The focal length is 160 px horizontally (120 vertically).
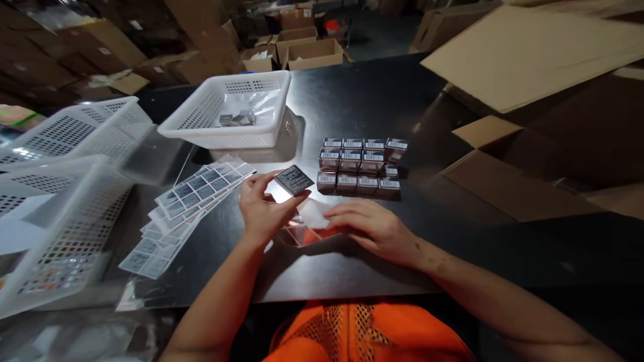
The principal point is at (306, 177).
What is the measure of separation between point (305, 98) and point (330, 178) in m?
0.646

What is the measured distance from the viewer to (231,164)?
18.26 inches

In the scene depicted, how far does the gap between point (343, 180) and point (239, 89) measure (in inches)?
25.10

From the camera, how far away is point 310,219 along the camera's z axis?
0.772ft

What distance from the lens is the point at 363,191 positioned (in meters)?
0.348

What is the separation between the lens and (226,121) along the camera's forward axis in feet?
1.738

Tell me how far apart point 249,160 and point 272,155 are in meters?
0.067

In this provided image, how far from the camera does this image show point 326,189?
0.366 m

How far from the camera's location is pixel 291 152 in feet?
1.579

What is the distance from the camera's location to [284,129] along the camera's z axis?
541mm

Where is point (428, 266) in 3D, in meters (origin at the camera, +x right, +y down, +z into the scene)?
(0.143, 0.138, 0.186)

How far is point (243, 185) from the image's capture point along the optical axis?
0.825 ft

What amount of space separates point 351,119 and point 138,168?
904 mm

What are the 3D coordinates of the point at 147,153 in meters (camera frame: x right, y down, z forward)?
(-0.713, -0.146, 0.708)

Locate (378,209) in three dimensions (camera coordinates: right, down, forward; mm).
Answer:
(92, 54, 204)

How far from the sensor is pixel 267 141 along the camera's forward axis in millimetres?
454
